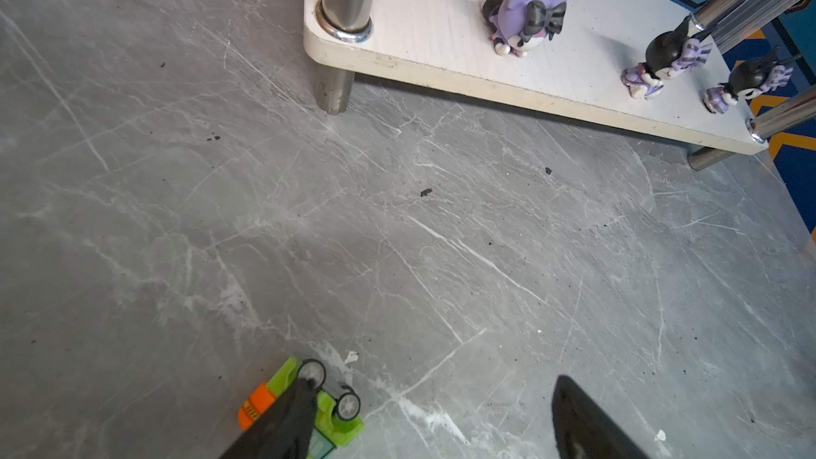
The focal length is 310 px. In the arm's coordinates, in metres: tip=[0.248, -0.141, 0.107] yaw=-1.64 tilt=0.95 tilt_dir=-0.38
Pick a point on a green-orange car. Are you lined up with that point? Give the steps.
Green-orange car: at (331, 414)
Going straight down, the gripper lands at: (361, 383)
Error right in the image ≈ -0.018 m
Error up in the image ≈ -0.010 m
Image right, in the arm's axes = (cos(yaw), sin(yaw)) = (cos(-1.64), sin(-1.64)) = (-0.069, -0.998)
Image up, in the arm's axes = (-sin(yaw), cos(yaw)) = (0.998, -0.069)
Move = error right × image right + error up × image up = -0.018 × (-0.069, -0.998) + (-0.010) × (0.998, -0.069) = (-0.009, 0.019) m
Goal = tip + move = (0.248, -0.141) + (-0.009, 0.019) = (0.239, -0.122) m
Distance to move = √((-0.009)² + 0.019²) = 0.021 m
Lined up (within 0.02 m)? 0.021 ≥ 0.02, so no
